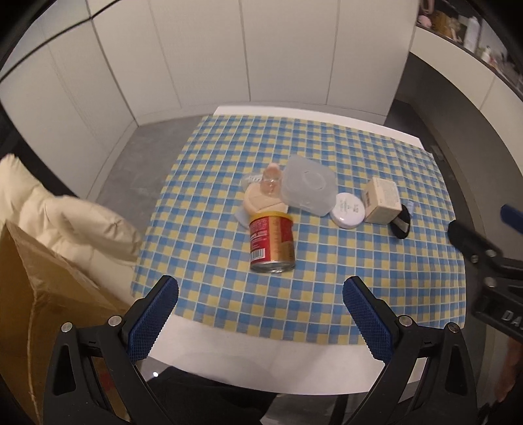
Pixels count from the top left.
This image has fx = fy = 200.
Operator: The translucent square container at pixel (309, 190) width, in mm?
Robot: Approximately 85 mm
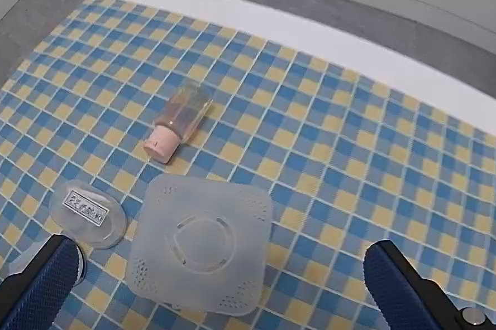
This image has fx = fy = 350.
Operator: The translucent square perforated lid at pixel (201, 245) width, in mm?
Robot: Approximately 79 mm
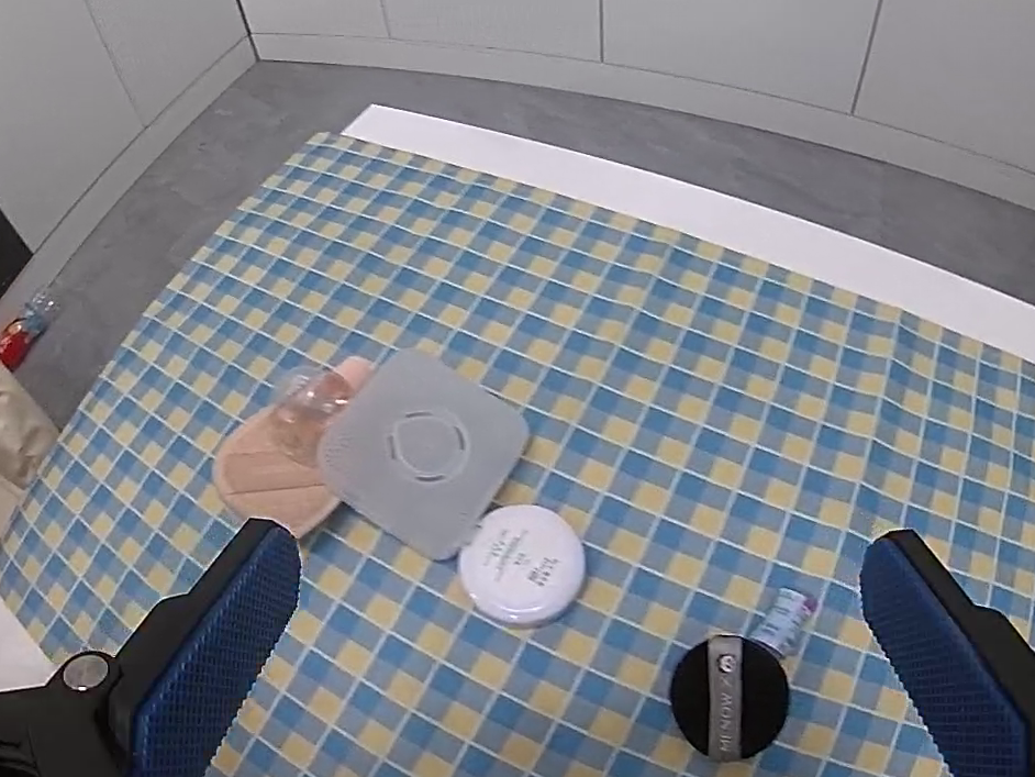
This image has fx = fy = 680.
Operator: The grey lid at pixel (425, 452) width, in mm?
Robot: Approximately 80 mm
